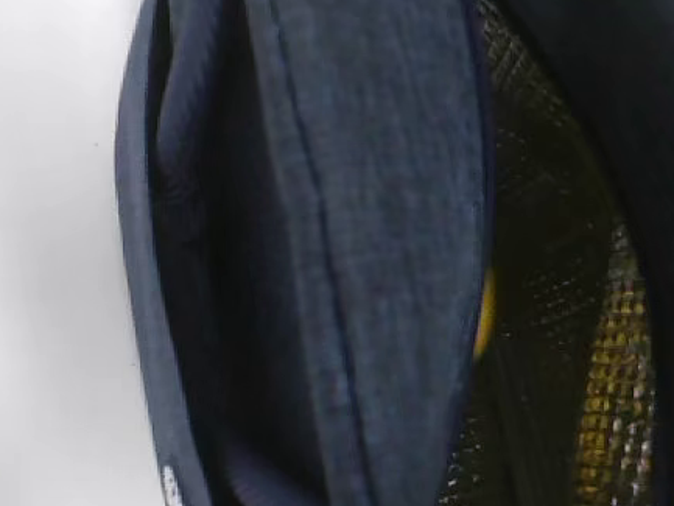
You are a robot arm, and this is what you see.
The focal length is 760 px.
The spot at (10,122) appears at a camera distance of 33.2cm.
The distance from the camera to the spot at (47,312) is 32.3cm.
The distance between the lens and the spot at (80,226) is 32.9cm.
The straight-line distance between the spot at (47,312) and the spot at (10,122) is 8.3cm.
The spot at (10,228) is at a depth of 32.7cm.
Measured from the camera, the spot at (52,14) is 34.0cm away.
